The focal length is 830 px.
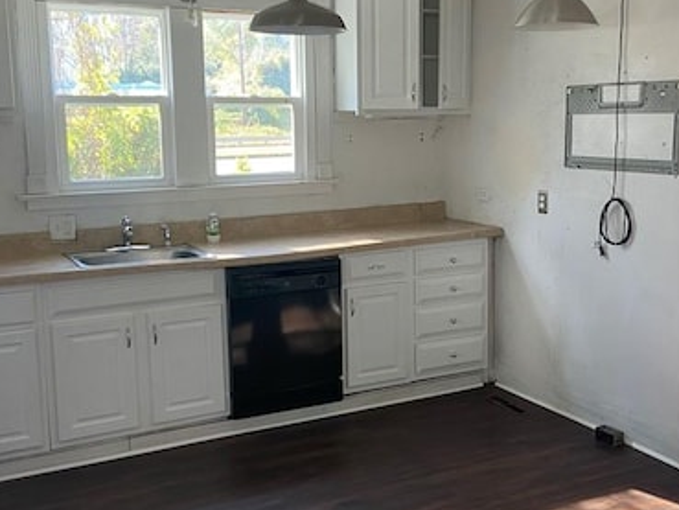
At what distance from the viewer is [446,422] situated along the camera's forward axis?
169 inches

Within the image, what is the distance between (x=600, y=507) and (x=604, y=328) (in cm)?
102

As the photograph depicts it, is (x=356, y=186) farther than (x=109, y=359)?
Yes

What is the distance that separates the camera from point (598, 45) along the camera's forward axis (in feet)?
12.9

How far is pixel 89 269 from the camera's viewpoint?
3700 mm

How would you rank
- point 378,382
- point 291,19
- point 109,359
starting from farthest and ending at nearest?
1. point 378,382
2. point 109,359
3. point 291,19

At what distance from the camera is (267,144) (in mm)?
4719

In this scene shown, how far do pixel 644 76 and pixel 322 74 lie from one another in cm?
182

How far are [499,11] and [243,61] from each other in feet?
4.71

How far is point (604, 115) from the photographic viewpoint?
391 cm

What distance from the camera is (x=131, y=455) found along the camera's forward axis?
13.0 feet

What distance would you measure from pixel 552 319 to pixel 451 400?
0.73 meters

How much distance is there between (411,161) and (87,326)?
88.8 inches

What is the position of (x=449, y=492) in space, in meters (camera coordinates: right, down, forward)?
(0.46, 0.99, 3.48)

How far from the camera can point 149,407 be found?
3.94 metres

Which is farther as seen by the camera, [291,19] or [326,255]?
[326,255]

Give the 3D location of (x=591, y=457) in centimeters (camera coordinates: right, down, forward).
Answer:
(116, 93, 379)

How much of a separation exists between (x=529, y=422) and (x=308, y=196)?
1770 mm

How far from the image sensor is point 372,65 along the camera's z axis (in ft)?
14.8

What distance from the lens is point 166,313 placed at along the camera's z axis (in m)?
3.92

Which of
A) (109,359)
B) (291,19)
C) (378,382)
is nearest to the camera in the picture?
(291,19)

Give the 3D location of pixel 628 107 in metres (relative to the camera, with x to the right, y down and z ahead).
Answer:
(1.33, -0.68, 3.77)
